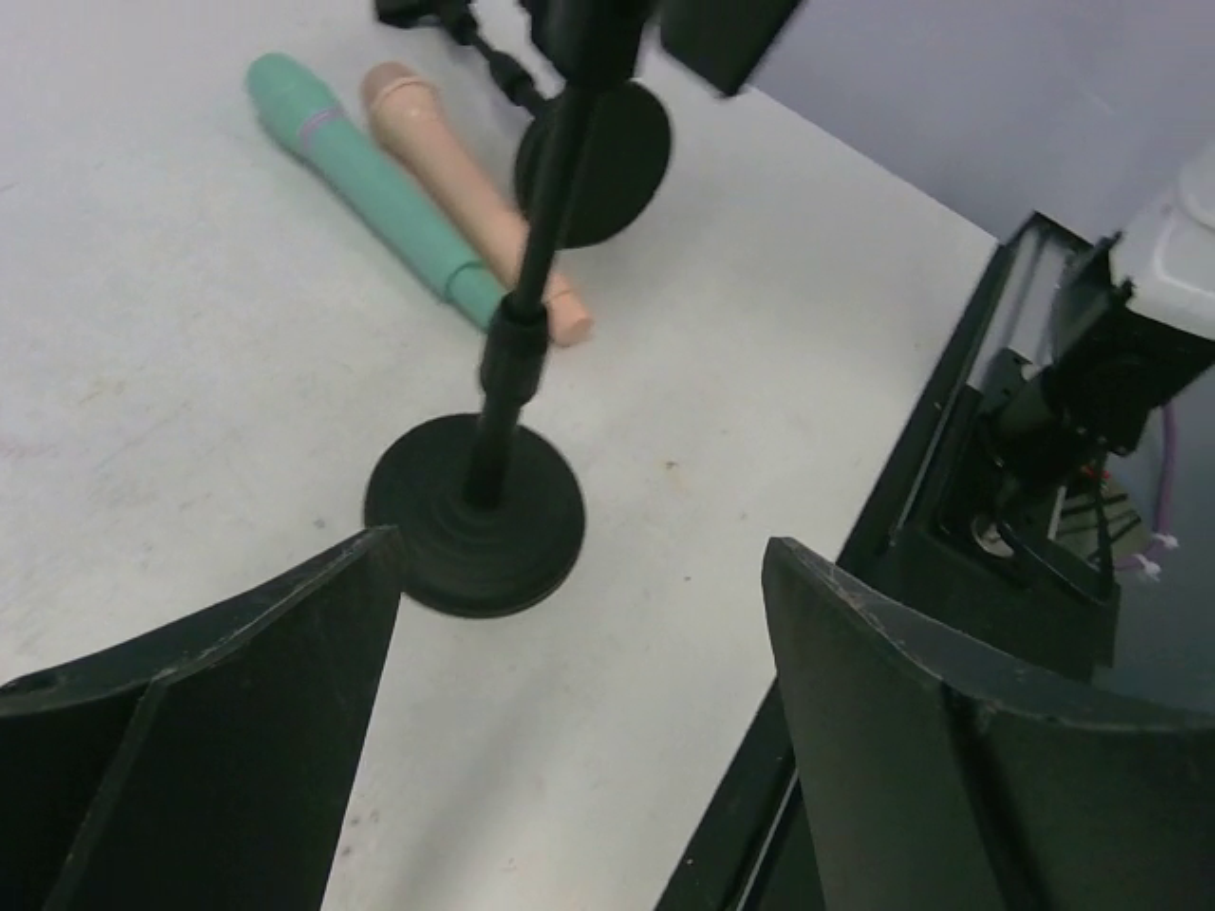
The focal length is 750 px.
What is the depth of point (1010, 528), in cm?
44.8
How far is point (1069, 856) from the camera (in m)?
0.056
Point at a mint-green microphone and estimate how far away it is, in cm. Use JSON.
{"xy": [300, 112], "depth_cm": 45.1}
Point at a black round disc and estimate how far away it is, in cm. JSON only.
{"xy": [475, 560], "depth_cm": 34.9}
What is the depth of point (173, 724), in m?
0.075
